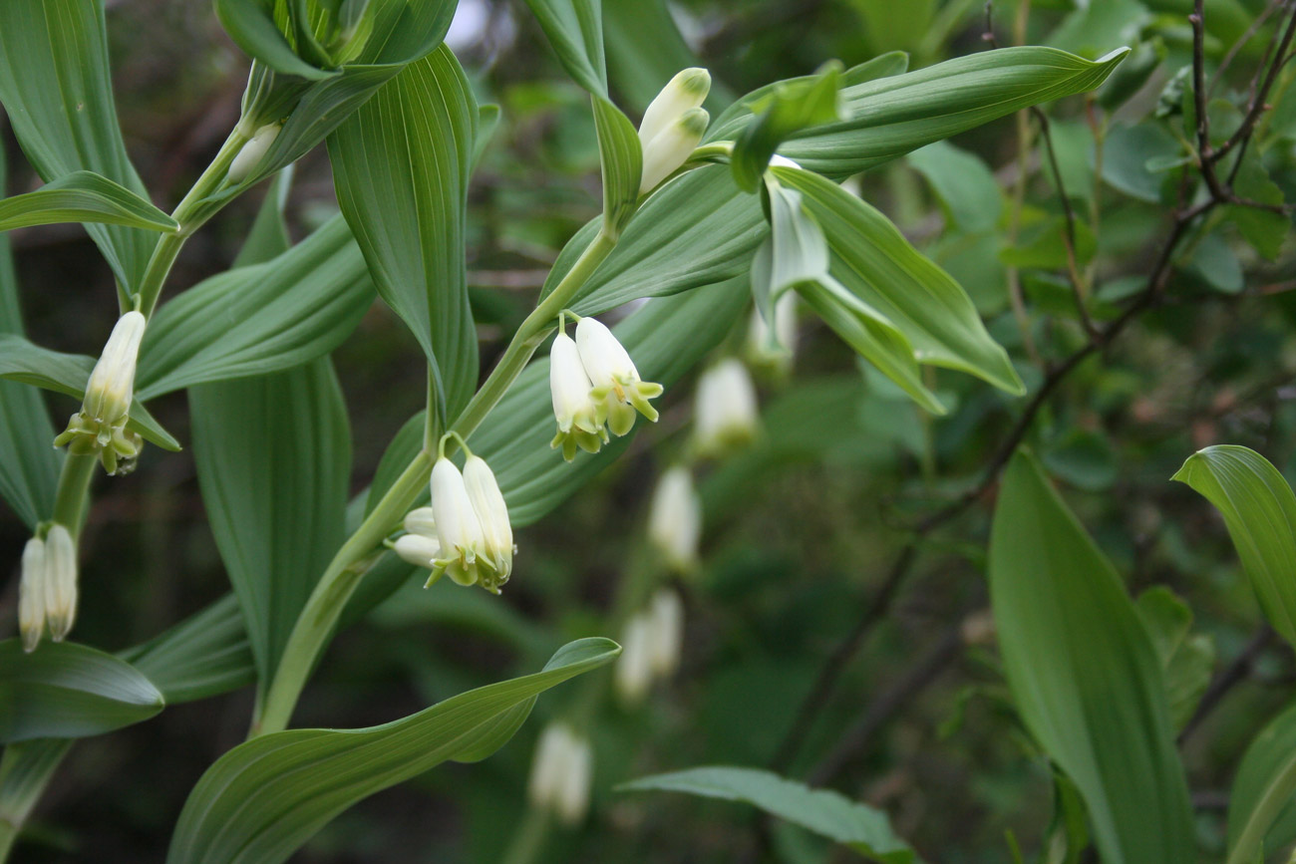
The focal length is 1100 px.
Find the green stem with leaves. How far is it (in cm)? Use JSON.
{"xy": [405, 496], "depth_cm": 16.3}
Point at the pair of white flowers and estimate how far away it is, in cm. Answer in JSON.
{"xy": [109, 402], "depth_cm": 14.3}
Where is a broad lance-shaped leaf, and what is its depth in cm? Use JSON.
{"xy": [932, 104], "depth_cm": 14.5}
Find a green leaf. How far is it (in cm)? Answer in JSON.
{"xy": [418, 207], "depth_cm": 15.5}
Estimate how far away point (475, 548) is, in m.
0.14
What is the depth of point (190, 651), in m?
0.19
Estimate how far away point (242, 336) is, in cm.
17.3
